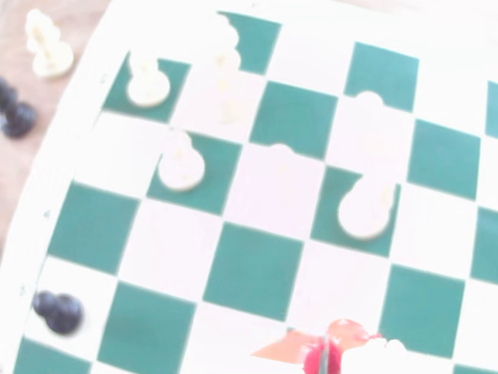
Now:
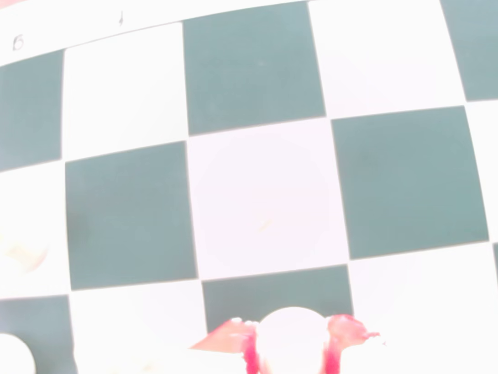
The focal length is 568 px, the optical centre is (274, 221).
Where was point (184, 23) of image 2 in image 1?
[355, 43]
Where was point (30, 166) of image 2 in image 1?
[244, 73]
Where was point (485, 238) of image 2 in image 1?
[474, 201]
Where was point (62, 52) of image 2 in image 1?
[278, 26]
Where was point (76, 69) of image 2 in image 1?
[287, 37]
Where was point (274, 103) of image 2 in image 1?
[390, 99]
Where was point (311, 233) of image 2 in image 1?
[389, 163]
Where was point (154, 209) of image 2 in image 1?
[312, 121]
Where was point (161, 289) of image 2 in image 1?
[302, 159]
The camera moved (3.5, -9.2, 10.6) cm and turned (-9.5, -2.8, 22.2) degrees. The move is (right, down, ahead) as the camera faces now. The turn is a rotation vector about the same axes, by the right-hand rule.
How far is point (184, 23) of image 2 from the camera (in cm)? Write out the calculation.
Same point in image 1: (355, 43)
Lens distortion: too large to triangulate
Depth by eye ≈ 15.3 cm
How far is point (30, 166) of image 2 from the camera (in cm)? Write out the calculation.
Same point in image 1: (244, 73)
Lens distortion: too large to triangulate
Depth by eye ≈ 15.2 cm
